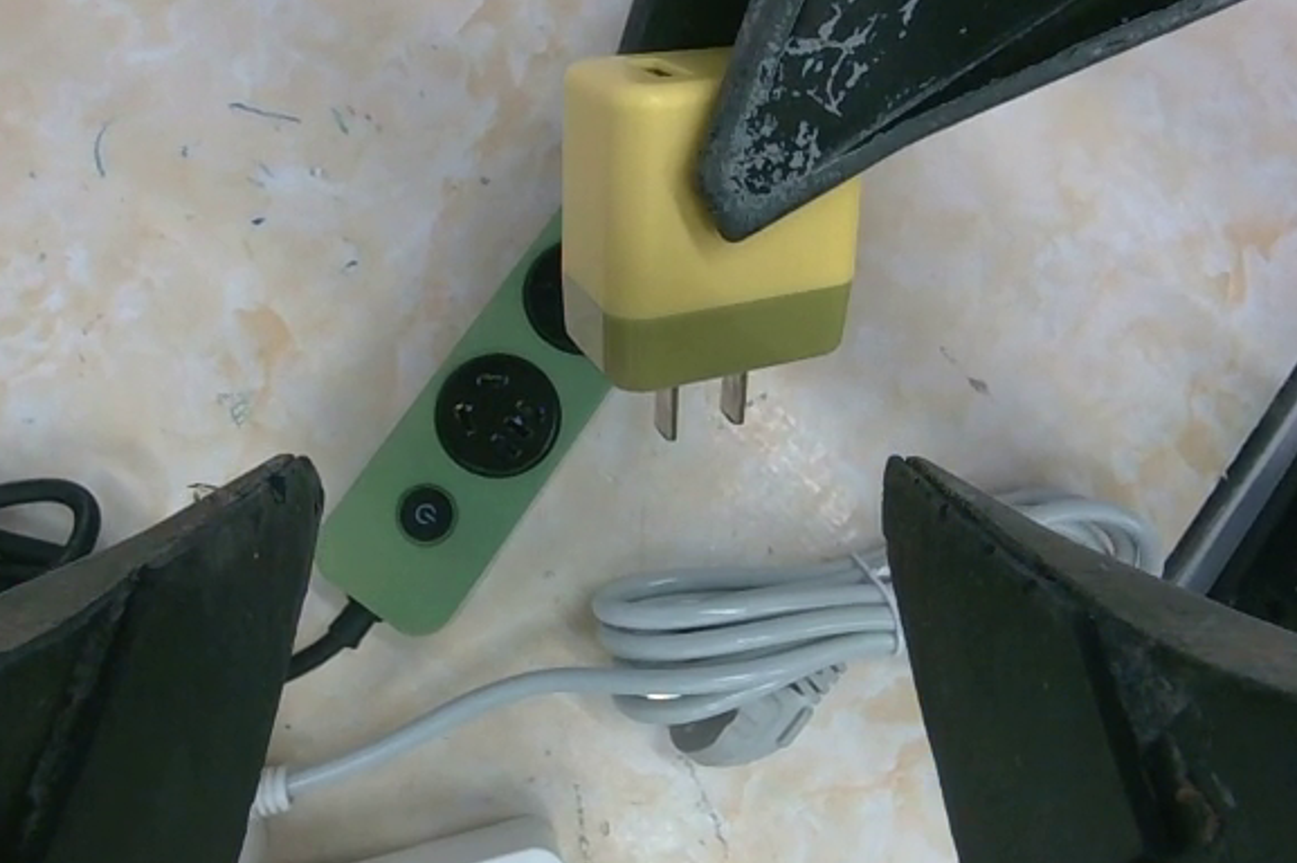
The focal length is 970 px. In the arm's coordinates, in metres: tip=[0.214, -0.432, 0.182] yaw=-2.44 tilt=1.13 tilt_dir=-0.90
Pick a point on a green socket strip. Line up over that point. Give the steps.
Green socket strip: at (495, 425)
Where the gripper would land: (571, 551)
Error right in the picture ≈ -0.024 m
Error up in the picture ≈ 0.033 m
Picture right, in the arm's axes = (cos(yaw), sin(yaw)) = (cos(-2.44), sin(-2.44)) = (-0.764, -0.645)
Picture up, in the arm's axes = (-sin(yaw), cos(yaw)) = (0.645, -0.764)
Move = error right * picture right + error up * picture up = -0.024 * (-0.764, -0.645) + 0.033 * (0.645, -0.764) = (0.040, -0.010) m
Target = tip + move = (0.214, -0.432) + (0.040, -0.010) = (0.254, -0.442) m
Length of the move = sqrt(0.040^2 + (-0.010)^2) = 0.041 m
Lined up already (within 0.02 m)? 0.041 >= 0.02, so no
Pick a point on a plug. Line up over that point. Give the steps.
Plug: at (686, 225)
Where the gripper would land: (571, 551)
Error right in the picture ≈ 0.011 m
Error up in the picture ≈ 0.031 m
Picture right, in the arm's axes = (cos(yaw), sin(yaw)) = (cos(-2.44), sin(-2.44)) = (-0.764, -0.645)
Picture up, in the arm's axes = (-sin(yaw), cos(yaw)) = (0.645, -0.764)
Move = error right * picture right + error up * picture up = 0.011 * (-0.764, -0.645) + 0.031 * (0.645, -0.764) = (0.012, -0.031) m
Target = tip + move = (0.214, -0.432) + (0.012, -0.031) = (0.226, -0.463) m
Length of the move = sqrt(0.012^2 + (-0.031)^2) = 0.033 m
Lined up already (within 0.02 m)? 0.033 >= 0.02, so no
